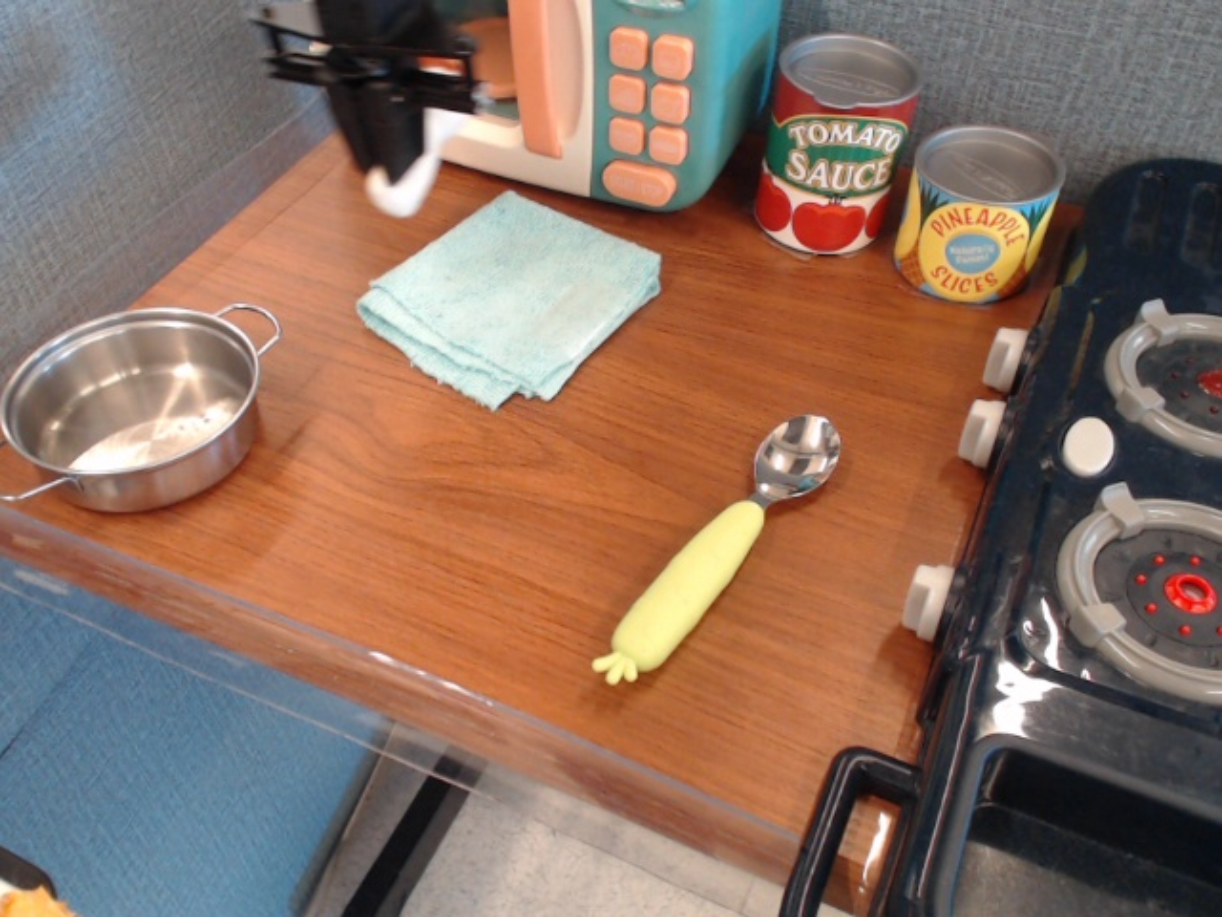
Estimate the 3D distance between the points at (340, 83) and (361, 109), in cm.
1.5
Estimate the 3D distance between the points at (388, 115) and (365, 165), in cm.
3.5
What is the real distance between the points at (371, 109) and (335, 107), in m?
0.02
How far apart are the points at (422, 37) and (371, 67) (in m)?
0.04
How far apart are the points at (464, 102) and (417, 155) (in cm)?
3.5
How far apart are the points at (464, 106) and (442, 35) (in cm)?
2.8
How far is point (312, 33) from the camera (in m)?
0.47
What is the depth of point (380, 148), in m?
0.50
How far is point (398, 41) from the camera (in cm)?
45.6
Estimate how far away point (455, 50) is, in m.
0.45
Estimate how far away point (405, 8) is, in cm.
45.7
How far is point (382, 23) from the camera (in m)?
0.45
